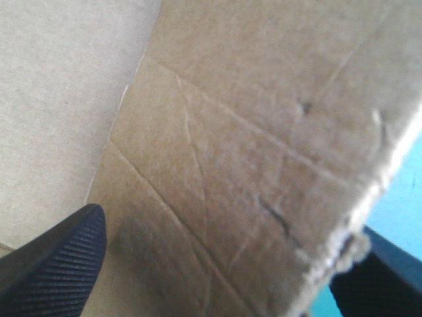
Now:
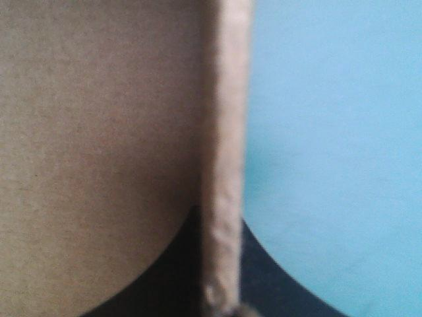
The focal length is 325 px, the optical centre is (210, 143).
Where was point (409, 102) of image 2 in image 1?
out of view
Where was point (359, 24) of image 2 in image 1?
out of view
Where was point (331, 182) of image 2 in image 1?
out of view
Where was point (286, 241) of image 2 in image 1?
out of view
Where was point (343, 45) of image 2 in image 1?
out of view
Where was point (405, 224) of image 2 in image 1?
out of view
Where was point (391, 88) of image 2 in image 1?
out of view
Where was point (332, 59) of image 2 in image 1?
out of view
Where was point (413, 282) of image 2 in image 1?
out of view
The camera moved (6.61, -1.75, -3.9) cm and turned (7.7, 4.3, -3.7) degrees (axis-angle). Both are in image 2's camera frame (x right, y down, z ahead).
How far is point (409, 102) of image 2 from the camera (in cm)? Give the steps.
In image 1: out of view, so can't triangulate
Depth by eye ~ 19.2 cm
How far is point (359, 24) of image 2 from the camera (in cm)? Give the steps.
In image 1: out of view, so can't triangulate
Depth by eye ~ 18.3 cm
